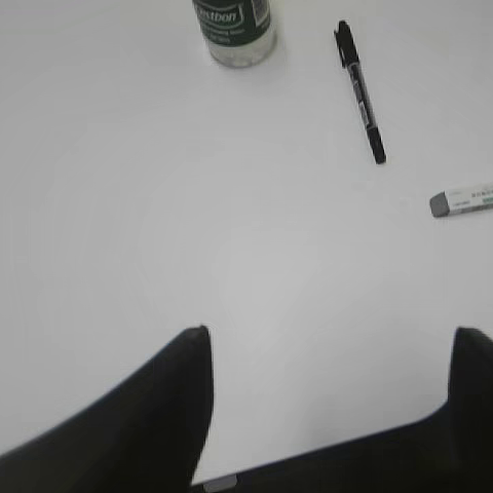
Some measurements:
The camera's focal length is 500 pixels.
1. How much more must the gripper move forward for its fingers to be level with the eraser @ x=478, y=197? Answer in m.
0.240m.
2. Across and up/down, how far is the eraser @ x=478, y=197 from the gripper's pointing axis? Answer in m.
0.108m to the right, then 0.032m down.
